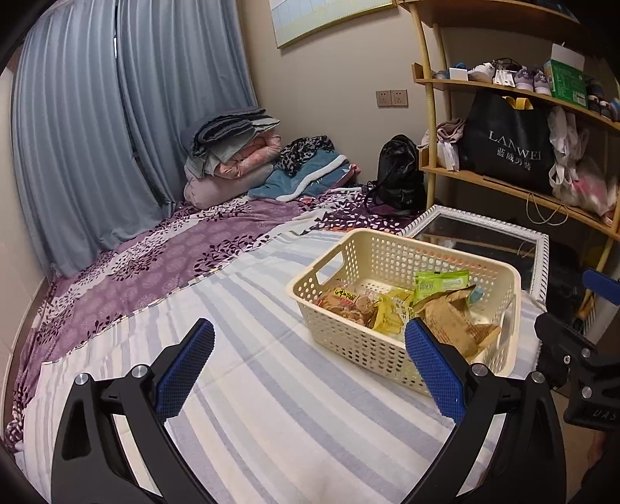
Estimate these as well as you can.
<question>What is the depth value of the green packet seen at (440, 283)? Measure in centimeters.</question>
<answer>27.3</answer>
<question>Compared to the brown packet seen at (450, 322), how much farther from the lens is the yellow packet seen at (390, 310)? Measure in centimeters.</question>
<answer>6.9</answer>
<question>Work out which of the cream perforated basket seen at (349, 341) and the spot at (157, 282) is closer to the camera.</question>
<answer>cream perforated basket seen at (349, 341)</answer>
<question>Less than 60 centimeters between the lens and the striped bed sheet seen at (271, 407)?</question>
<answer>yes</answer>
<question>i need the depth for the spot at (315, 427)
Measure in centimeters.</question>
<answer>23.2</answer>
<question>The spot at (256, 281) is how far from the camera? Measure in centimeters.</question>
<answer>53.7</answer>
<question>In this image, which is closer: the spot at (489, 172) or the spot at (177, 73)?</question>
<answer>spot at (489, 172)</answer>
